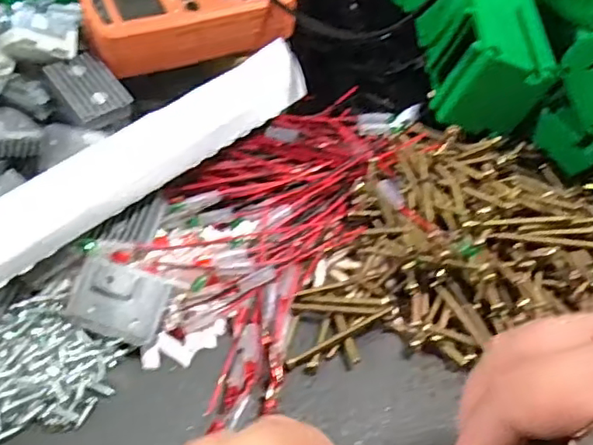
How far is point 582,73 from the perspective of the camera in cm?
32.1

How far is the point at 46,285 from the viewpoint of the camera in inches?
11.80

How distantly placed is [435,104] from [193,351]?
0.631 feet

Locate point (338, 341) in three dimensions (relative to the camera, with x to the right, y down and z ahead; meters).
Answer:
(0.020, 0.058, 0.296)

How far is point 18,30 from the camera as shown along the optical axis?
1.053 ft

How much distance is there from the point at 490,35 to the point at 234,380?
0.22 metres

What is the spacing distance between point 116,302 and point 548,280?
0.694 feet

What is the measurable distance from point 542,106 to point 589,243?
8.2cm

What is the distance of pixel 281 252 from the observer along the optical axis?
31.1cm

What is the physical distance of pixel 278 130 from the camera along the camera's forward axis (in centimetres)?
36.5

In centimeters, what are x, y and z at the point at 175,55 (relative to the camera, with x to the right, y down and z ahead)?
(-7.4, -10.1, 36.5)

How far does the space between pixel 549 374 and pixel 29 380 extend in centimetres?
21.1

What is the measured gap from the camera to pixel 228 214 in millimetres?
334

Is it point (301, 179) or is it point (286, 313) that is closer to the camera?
point (286, 313)

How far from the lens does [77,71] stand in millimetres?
343

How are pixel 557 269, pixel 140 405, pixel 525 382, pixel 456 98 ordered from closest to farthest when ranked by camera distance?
pixel 525 382, pixel 140 405, pixel 557 269, pixel 456 98

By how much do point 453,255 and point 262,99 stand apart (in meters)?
0.15

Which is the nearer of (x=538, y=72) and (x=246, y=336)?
(x=246, y=336)

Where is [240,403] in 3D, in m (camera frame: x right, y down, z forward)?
(-0.025, 0.081, 0.271)

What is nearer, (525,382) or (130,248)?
(525,382)

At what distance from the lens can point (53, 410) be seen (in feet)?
0.85

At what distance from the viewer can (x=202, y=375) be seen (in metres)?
0.29

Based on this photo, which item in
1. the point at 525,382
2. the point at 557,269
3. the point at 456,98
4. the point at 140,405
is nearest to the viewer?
the point at 525,382
